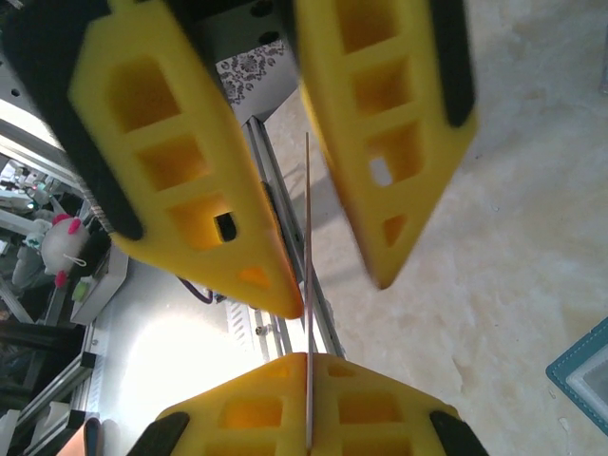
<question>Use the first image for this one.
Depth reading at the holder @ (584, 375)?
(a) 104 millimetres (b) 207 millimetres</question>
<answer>b</answer>
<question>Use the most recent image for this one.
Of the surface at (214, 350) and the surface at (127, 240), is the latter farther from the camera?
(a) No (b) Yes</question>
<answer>a</answer>
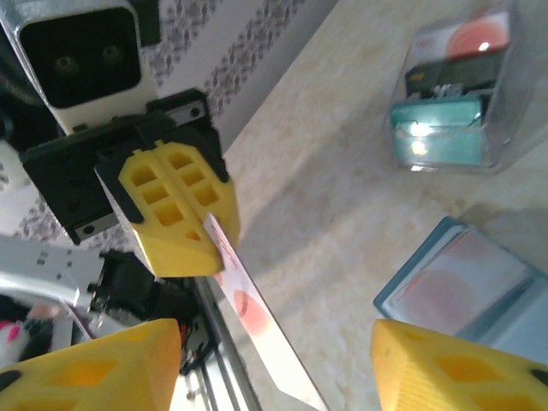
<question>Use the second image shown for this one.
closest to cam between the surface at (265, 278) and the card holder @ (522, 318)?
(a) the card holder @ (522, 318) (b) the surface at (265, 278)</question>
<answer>a</answer>
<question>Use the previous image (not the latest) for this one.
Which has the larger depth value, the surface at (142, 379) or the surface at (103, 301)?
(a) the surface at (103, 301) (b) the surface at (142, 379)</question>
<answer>a</answer>
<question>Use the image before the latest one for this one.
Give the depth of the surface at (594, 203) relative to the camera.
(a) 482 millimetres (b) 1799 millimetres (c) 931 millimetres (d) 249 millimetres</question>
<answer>d</answer>
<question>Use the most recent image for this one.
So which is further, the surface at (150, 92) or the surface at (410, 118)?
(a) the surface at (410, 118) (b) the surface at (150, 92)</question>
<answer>a</answer>
